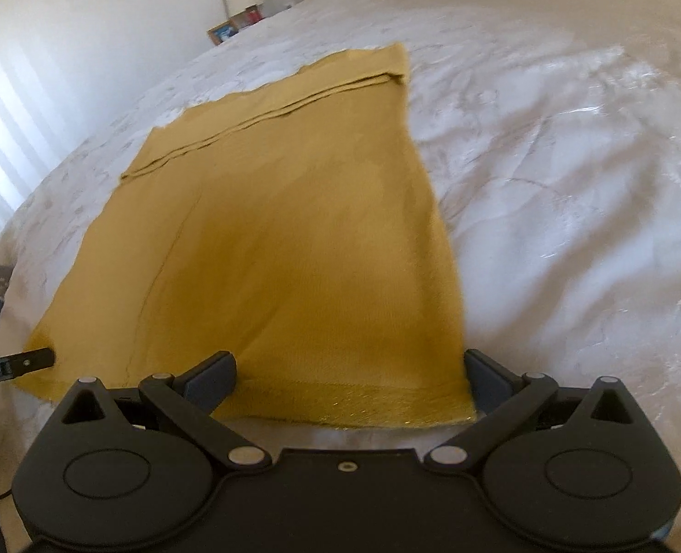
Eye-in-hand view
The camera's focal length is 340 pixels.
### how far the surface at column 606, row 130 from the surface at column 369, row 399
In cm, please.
Around 23.2 cm

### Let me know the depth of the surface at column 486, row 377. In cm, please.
Around 10.0 cm

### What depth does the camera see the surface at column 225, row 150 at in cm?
Around 29.2 cm

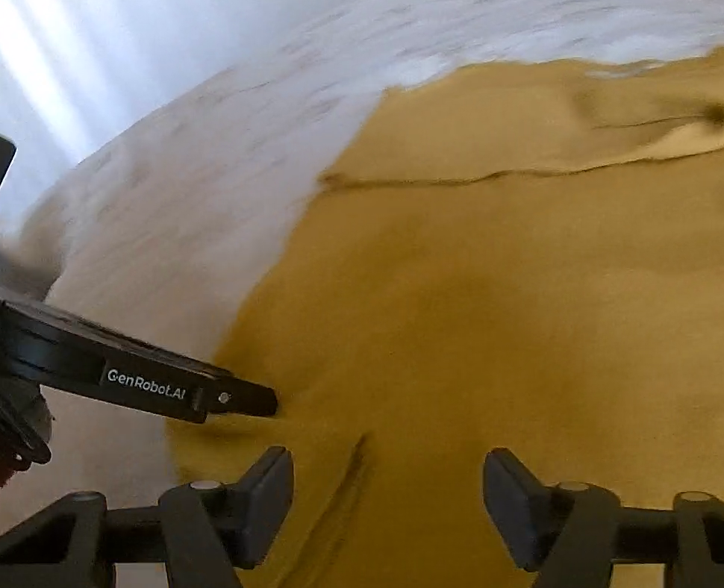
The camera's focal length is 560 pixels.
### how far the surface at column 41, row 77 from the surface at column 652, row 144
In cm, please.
Around 138.3 cm

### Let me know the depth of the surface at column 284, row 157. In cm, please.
Around 45.9 cm

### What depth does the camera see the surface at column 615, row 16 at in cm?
Around 41.7 cm

